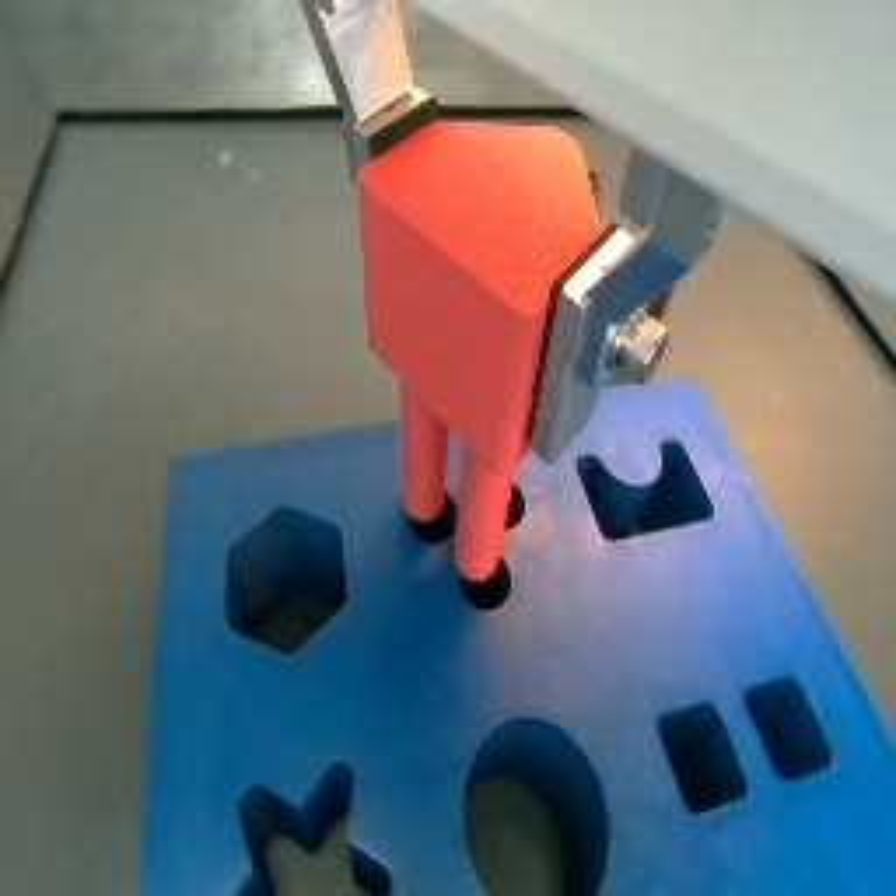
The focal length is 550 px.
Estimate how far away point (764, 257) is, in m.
0.39
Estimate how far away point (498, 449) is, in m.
0.13
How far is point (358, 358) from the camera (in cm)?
30.8
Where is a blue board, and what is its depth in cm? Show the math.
Pixel: (659, 666)
Edge pixels: (159, 638), (834, 638)
Size in the image = 834 - 159 = 675 px
Real size: about 22.8 cm
Depth = focal length * real size / size in the image = 550 * 22.8 / 675 = 18.6 cm
